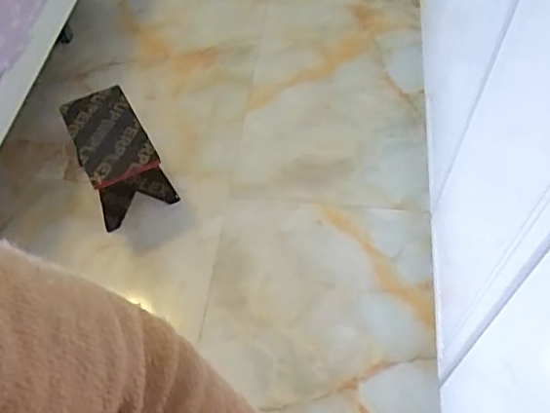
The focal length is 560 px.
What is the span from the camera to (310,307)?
1.242 metres

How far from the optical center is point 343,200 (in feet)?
4.655

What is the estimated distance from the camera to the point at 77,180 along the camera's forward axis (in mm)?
1498

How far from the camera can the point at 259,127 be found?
155.2 centimetres

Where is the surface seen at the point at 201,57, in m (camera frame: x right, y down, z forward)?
(-0.232, -0.469, 1.752)

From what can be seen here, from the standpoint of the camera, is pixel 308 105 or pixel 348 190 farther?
pixel 308 105

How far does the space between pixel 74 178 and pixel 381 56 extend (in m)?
0.963

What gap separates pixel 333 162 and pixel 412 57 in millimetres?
463

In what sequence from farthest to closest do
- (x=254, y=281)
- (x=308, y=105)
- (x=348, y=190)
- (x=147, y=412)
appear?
(x=308, y=105) > (x=348, y=190) > (x=254, y=281) > (x=147, y=412)

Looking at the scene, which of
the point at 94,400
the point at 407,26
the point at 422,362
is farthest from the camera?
the point at 407,26

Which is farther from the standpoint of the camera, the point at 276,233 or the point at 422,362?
the point at 276,233

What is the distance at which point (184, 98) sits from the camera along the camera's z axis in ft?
5.697

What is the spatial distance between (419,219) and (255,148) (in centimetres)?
47.1

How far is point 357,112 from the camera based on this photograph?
1.548 meters

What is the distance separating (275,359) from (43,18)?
978 millimetres

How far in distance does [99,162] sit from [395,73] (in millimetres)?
896

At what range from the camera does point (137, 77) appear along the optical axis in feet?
5.624

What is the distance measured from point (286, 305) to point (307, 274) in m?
0.092

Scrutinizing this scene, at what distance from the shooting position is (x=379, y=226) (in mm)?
1340

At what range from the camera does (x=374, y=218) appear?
1.355 m

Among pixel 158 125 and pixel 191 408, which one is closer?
pixel 191 408

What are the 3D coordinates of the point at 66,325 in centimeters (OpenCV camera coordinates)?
(-9.1, 5.2, 24.1)

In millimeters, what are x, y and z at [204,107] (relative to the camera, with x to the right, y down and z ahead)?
(-219, -306, 1718)
